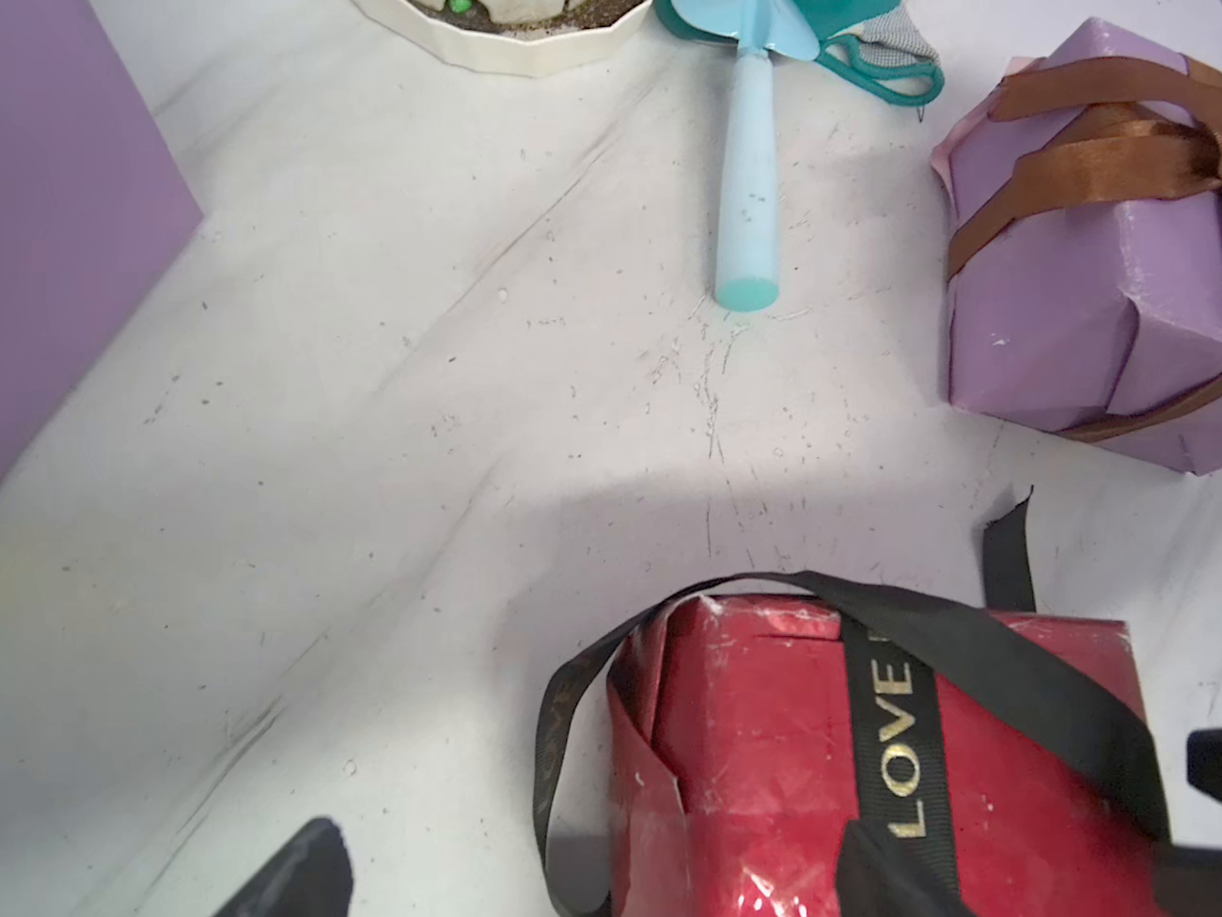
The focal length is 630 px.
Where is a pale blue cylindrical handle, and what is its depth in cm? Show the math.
Pixel: (746, 282)
Edge pixels: (747, 48), (747, 311)
Span in the image = 311 - 48 = 263 px
True span ≈ 11.1 cm
Depth = focal length * true span / span in the image = 630 * 11.1 / 263 = 26.6 cm
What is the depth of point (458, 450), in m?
0.229
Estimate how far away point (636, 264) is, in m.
0.266
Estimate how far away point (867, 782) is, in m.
0.151
